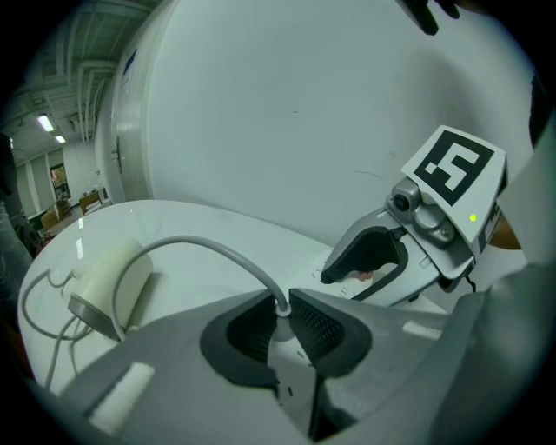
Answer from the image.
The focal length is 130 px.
Between the surface at (211, 136) and the surface at (373, 292), the one more in the foreground is the surface at (373, 292).
In this image, the depth of the surface at (207, 128) is roughly 10.9 inches.
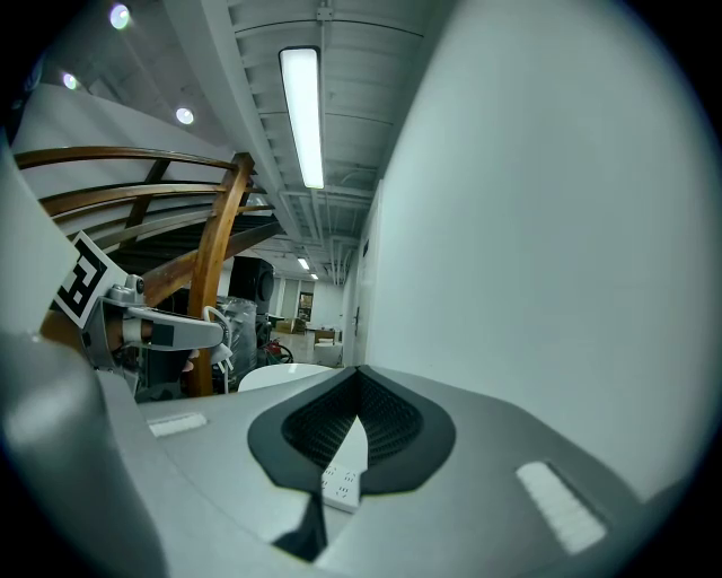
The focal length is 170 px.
Between the surface at (469, 265) and the surface at (394, 152), the one more in the foreground is the surface at (469, 265).
In this image, the depth of the surface at (262, 362) is roughly 75.7 inches.
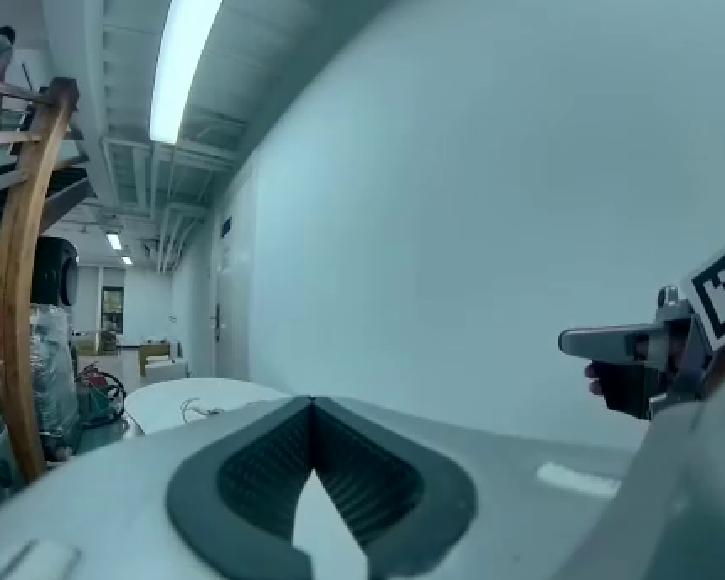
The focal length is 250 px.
Between the surface at (185, 227) and the surface at (355, 328), the one more in the foreground is the surface at (355, 328).
In this image, the depth of the surface at (283, 145) is roughly 43.8 inches.
